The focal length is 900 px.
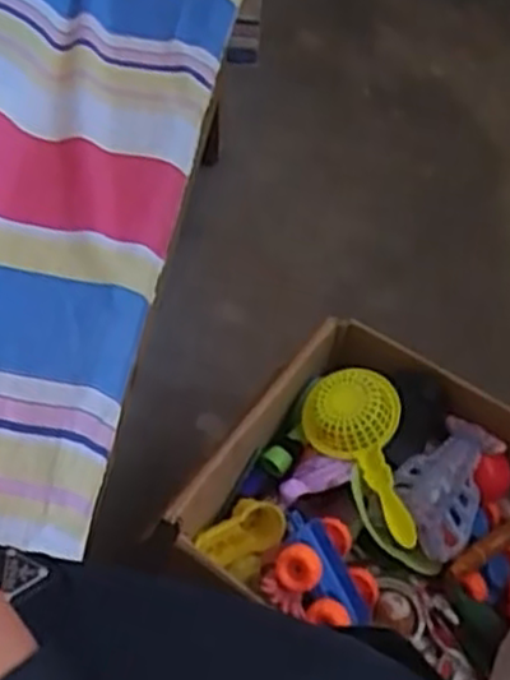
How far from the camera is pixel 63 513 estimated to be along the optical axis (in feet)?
1.998

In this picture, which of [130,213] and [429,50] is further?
[429,50]

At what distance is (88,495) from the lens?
2.075ft

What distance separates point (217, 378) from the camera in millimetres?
1060

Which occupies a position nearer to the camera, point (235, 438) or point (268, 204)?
point (235, 438)

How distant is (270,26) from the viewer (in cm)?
135.5

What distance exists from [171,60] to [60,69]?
11.0cm

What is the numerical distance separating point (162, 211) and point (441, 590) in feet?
1.300

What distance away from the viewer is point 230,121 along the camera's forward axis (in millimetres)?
1236

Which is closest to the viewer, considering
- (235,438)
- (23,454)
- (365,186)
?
(23,454)

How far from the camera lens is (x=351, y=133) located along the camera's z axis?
52.19 inches

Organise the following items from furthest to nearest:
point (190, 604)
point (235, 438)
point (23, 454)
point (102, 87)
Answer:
point (102, 87) > point (235, 438) > point (23, 454) > point (190, 604)

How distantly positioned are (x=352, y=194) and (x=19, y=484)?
769mm

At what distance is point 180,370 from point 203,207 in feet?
0.874

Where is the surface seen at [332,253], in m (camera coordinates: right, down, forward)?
(0.103, -0.118, 1.210)

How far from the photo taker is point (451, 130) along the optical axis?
1.344 metres

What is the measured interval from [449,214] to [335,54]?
0.326 m

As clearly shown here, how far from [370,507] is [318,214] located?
565 mm

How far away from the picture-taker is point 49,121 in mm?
820

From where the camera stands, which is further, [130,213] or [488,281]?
[488,281]

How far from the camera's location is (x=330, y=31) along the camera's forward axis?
1382 millimetres

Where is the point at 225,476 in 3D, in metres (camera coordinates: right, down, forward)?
(-0.026, 0.115, 0.765)

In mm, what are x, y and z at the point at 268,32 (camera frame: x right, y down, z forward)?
(20, -467, 1346)
